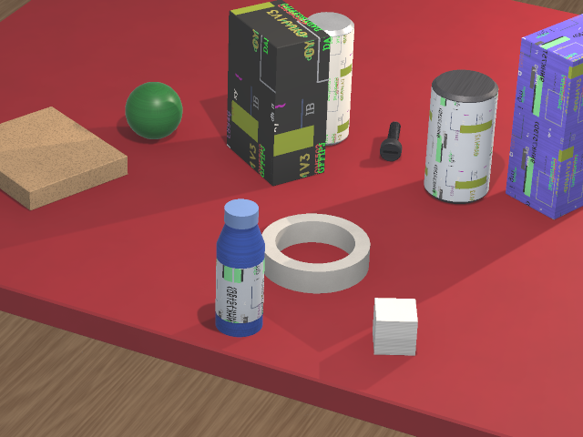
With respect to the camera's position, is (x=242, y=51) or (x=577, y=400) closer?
(x=577, y=400)

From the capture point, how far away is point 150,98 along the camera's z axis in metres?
1.994

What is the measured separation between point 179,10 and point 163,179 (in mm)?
405

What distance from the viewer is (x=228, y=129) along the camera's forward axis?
2011mm

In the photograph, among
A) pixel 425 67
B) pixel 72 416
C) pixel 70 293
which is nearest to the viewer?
pixel 70 293

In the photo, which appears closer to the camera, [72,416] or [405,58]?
[405,58]

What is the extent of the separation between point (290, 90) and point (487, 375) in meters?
0.386

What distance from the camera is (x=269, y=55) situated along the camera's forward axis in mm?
1890

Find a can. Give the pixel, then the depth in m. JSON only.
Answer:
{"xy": [460, 136], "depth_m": 1.892}

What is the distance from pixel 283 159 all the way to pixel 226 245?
0.919ft

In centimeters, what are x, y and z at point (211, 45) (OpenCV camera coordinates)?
(-9.2, -20.1, 222.8)

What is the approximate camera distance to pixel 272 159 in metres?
1.939

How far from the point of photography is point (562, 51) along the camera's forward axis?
184.1 centimetres

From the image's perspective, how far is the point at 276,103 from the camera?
190.5 centimetres

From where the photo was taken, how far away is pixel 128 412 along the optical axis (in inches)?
122.67

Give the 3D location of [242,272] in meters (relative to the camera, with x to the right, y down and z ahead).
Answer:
(-0.043, 0.048, 1.688)

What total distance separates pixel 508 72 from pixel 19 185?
609 millimetres

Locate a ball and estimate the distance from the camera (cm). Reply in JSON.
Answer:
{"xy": [153, 110], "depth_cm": 199.2}

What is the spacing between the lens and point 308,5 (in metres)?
2.331
